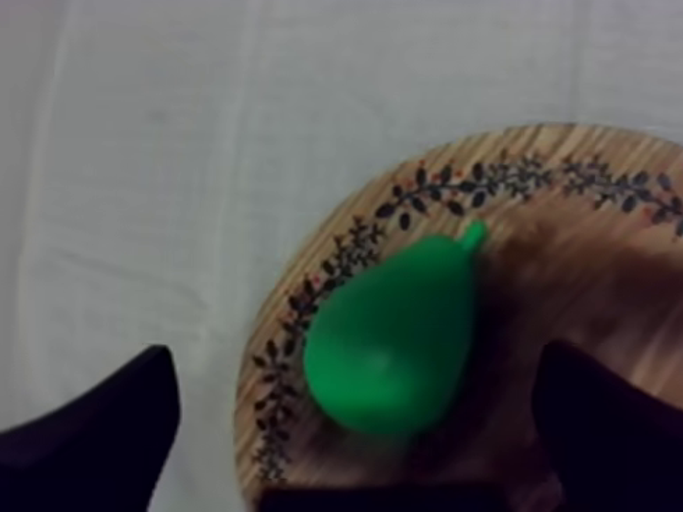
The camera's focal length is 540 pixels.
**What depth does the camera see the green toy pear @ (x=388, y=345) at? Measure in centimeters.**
19.2 centimeters

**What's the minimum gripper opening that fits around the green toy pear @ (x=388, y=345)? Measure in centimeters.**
6.2 centimeters

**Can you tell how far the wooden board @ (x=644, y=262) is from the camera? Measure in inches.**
8.1 inches

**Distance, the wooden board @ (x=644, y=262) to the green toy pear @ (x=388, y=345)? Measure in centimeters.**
11.7 centimeters

